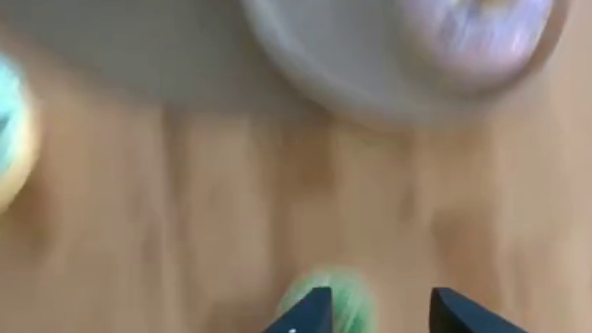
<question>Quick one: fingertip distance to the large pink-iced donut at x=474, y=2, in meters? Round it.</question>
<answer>0.19</answer>
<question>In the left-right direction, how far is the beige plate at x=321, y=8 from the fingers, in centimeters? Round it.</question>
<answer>2 left</answer>
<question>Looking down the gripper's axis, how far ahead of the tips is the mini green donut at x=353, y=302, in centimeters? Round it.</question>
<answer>11</answer>
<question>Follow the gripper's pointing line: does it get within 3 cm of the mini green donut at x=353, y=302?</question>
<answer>No.</answer>
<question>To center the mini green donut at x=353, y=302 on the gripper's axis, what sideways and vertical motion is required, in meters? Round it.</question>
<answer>0.01 left / 0.06 down</answer>
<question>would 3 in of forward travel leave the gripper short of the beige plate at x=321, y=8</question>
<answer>Yes.</answer>
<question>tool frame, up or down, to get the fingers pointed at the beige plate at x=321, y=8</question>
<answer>up</answer>
